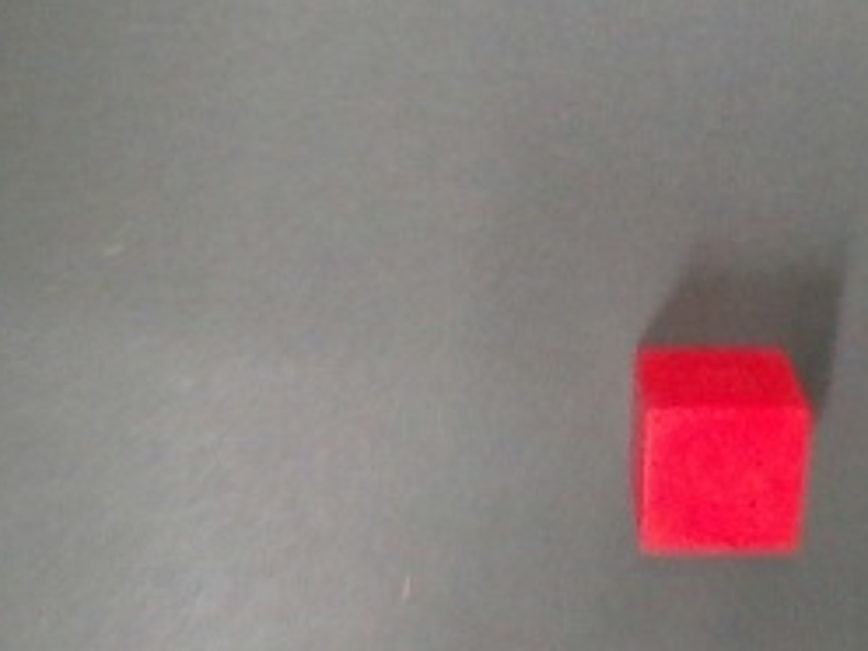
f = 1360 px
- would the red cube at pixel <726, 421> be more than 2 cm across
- Yes
